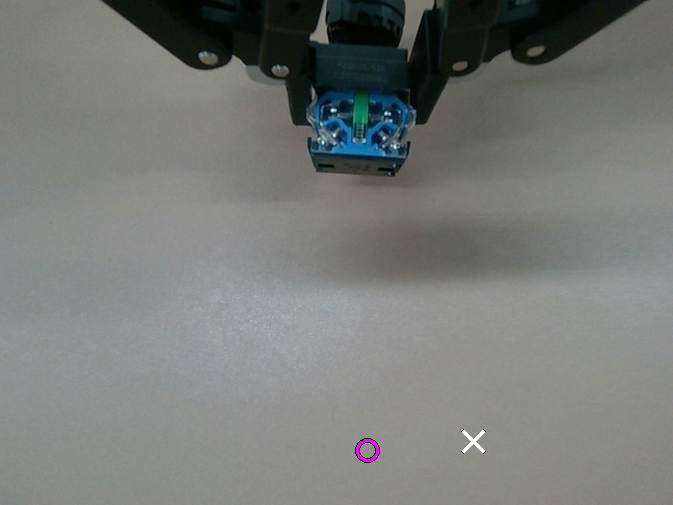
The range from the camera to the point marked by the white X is 19.0 centimetres.
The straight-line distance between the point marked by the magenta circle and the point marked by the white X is 5.0 centimetres.
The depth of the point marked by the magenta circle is 19.1 centimetres.
